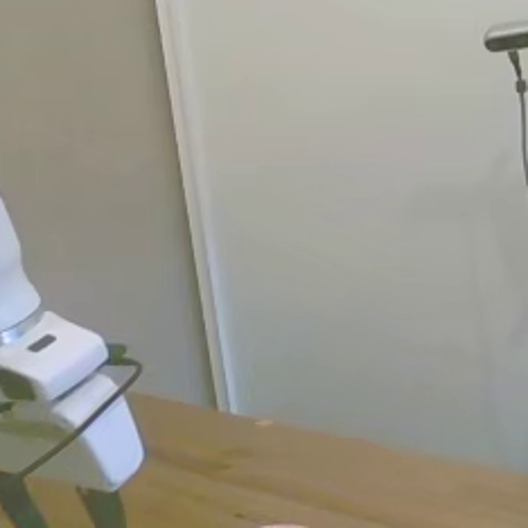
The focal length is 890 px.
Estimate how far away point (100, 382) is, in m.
0.621
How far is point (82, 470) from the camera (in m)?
0.629
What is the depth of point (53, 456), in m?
0.643
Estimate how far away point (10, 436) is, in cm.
66.4
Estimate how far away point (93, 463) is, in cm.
61.6
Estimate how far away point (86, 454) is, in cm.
61.6
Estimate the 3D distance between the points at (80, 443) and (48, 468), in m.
0.055
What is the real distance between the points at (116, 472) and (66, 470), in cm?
4.7
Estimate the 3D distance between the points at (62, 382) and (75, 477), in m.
0.084
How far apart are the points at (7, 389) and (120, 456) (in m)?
0.090
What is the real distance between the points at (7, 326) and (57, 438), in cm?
8.7
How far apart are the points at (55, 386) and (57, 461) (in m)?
0.078
